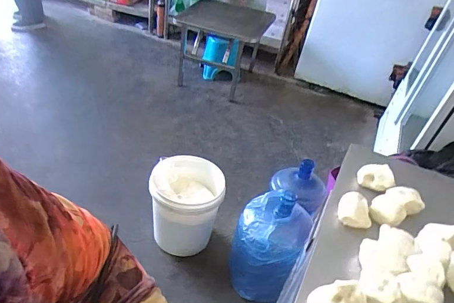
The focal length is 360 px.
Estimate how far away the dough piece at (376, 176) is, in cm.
82.3
